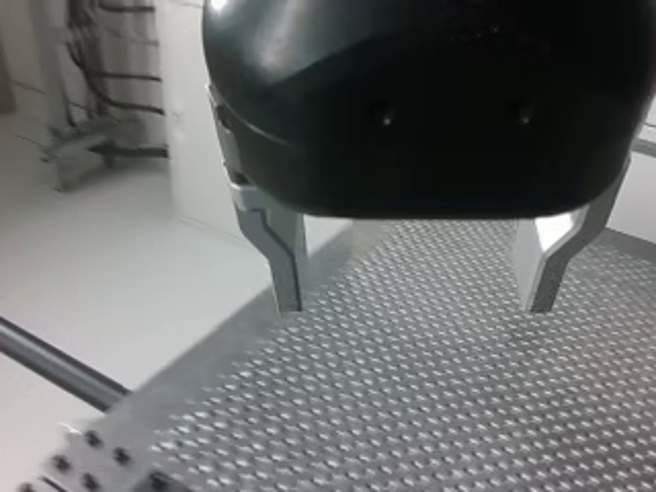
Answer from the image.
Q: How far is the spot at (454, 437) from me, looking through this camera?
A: 53.4 cm.
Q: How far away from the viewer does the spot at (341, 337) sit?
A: 63.9 cm.
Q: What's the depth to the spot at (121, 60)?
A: 235.4 cm.
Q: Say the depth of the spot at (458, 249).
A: 80.6 cm.
